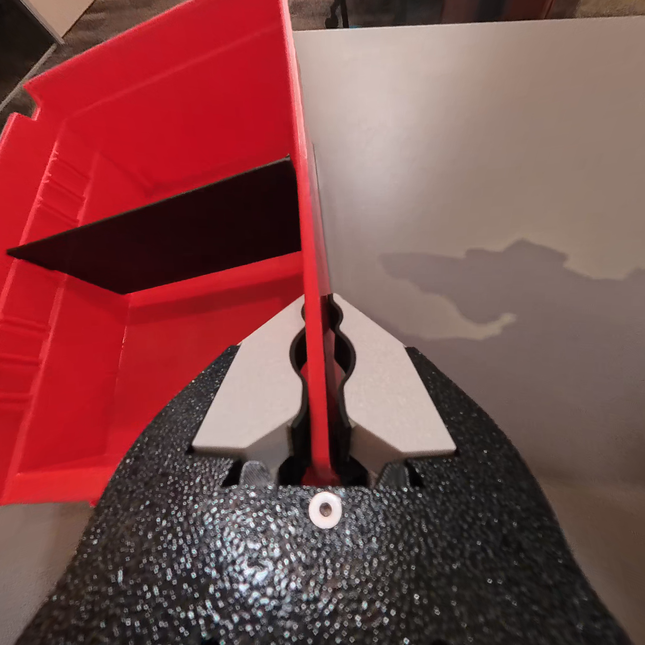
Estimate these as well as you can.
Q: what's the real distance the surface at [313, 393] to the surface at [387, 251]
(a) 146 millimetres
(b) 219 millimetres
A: (a) 146 millimetres
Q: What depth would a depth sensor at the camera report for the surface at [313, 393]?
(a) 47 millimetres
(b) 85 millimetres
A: (b) 85 millimetres
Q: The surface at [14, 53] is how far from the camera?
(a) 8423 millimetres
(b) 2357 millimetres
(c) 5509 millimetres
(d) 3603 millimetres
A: (b) 2357 millimetres
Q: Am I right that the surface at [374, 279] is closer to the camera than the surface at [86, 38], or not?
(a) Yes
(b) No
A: (a) Yes
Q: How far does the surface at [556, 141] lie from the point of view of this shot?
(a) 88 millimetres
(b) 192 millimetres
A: (b) 192 millimetres
